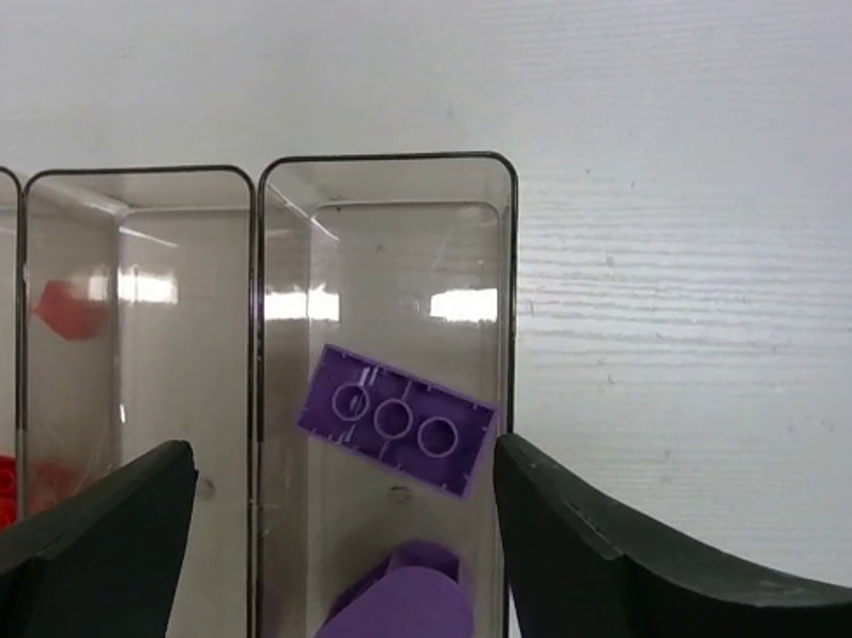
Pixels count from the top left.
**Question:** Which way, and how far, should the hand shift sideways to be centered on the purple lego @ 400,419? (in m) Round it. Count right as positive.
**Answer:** +0.02

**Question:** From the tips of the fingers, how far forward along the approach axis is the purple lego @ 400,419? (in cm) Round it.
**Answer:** 6

